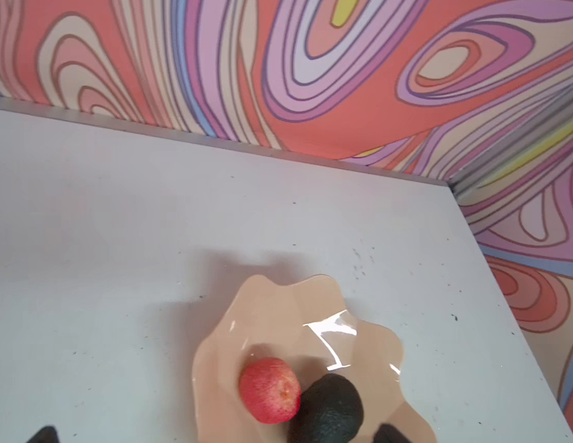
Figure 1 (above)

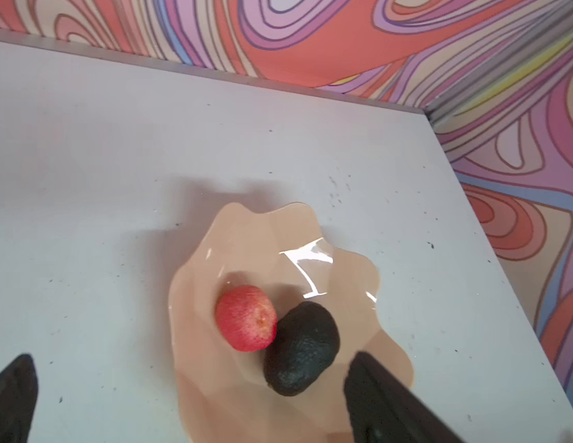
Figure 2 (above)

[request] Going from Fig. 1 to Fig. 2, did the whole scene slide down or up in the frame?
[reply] up
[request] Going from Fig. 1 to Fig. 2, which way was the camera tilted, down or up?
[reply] down
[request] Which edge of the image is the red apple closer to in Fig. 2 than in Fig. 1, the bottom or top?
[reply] top
